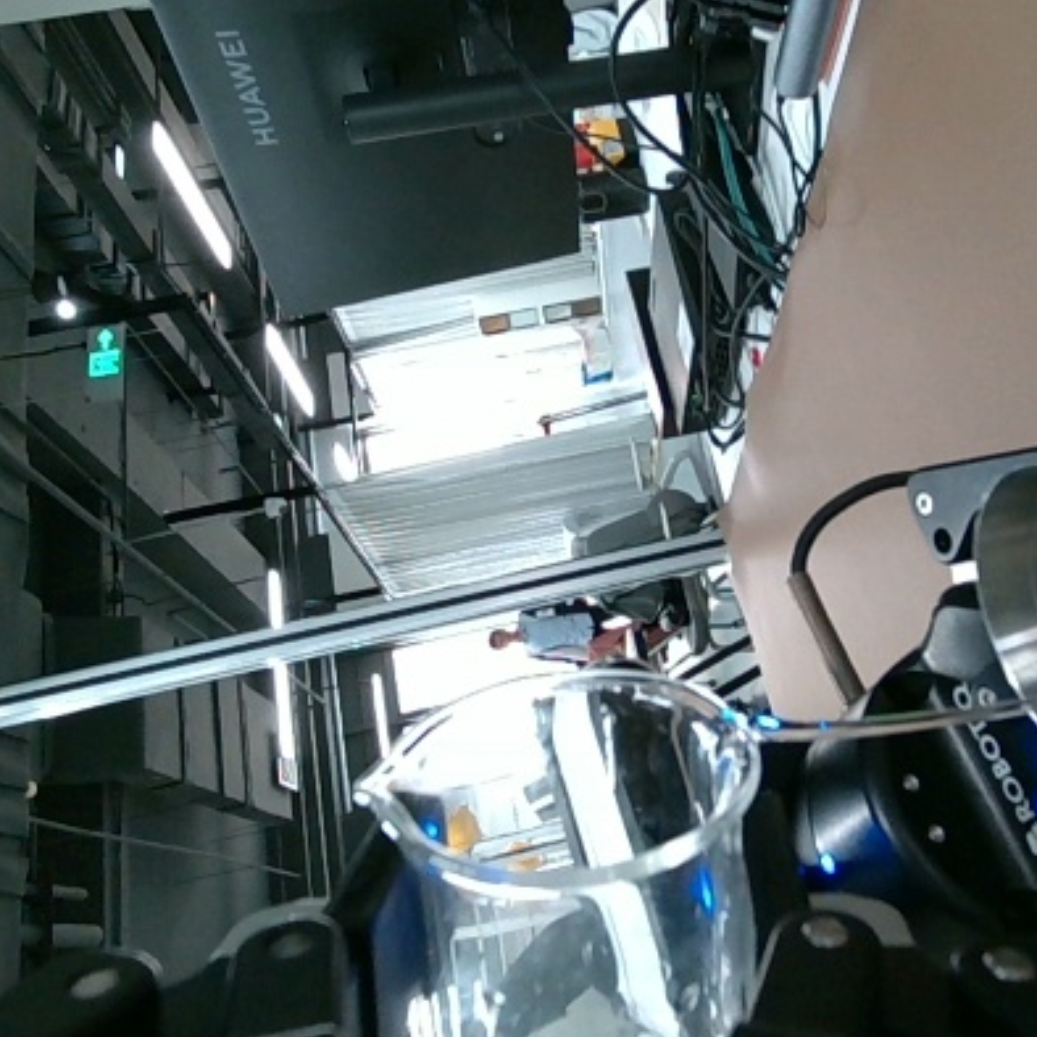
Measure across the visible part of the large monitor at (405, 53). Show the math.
Physical size ~ 31.1 cm
Opposite edges: (180, 73), (568, 40)
Apparent size = sqrt((568 - 180)**2 + (73 - 40)**2) = 389 px
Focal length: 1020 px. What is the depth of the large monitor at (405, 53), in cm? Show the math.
Distance from the camera = focal length * physical size / apparent size = 1020 * 31.1 / 389 = 81.5 cm
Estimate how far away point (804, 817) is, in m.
0.266
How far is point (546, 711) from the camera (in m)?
0.166
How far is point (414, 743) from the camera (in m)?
0.153
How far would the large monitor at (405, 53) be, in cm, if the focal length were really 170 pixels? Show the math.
Distance from the camera = focal length * physical size / apparent size = 170 * 31.1 / 389 = 13.6 cm
